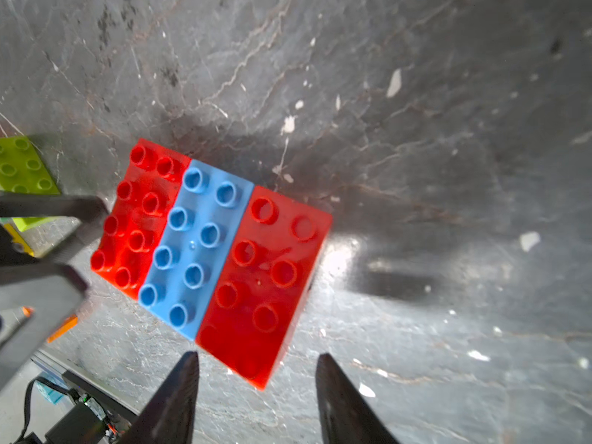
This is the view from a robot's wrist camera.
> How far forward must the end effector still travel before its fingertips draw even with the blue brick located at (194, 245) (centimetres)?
2.2cm
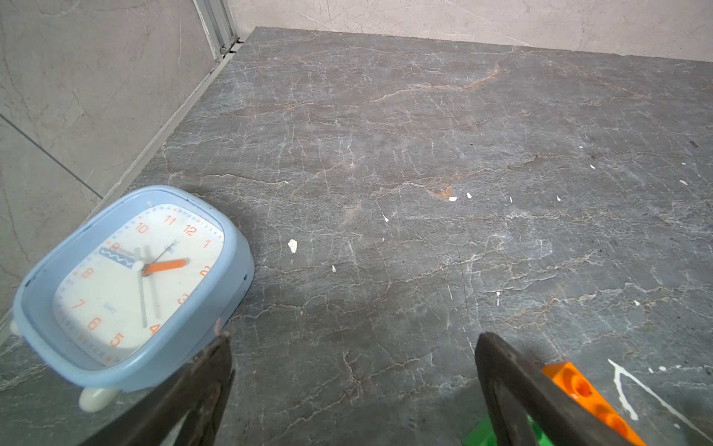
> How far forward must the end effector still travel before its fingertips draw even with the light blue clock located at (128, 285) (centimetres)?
4.2cm
